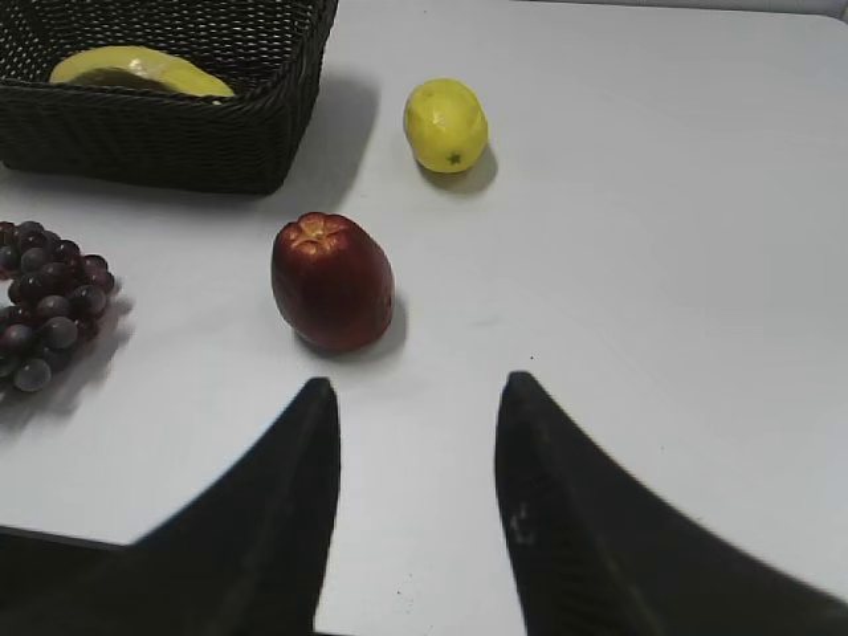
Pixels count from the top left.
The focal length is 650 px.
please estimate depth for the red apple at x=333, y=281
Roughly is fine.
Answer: around 36 cm
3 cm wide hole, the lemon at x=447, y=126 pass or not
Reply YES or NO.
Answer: NO
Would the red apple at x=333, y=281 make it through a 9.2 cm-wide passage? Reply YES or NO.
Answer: YES
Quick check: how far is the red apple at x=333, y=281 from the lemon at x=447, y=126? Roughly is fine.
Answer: around 17 cm
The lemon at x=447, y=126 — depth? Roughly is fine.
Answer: around 47 cm
